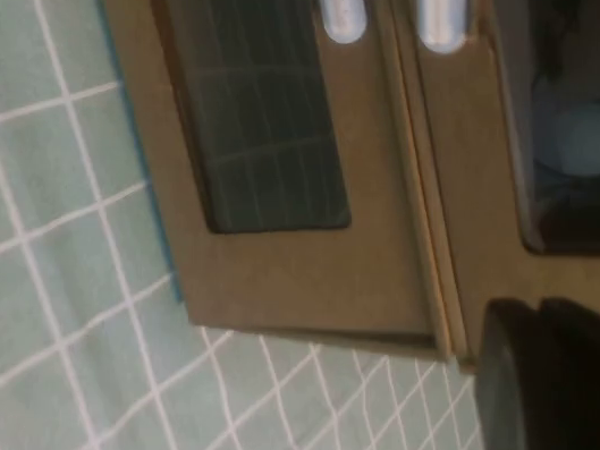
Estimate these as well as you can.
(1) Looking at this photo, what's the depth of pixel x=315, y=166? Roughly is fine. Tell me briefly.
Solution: Roughly 275 millimeters.
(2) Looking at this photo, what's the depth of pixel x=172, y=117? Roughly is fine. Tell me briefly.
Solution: Roughly 311 millimeters.
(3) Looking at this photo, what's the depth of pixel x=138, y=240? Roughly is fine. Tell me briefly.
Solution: Roughly 339 millimeters.
